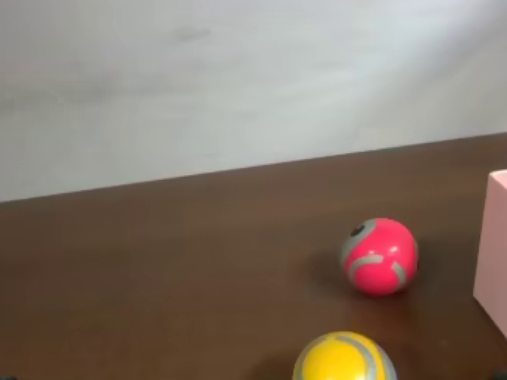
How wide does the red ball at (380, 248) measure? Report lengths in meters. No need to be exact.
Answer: The red ball at (380, 248): about 0.05 meters.
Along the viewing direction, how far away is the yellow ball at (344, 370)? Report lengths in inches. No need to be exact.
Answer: Estimated at 10 inches.
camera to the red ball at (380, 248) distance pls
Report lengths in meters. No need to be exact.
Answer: It's about 0.35 meters away.
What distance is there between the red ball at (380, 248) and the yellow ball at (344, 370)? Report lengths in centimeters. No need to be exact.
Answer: 12 centimeters or so.
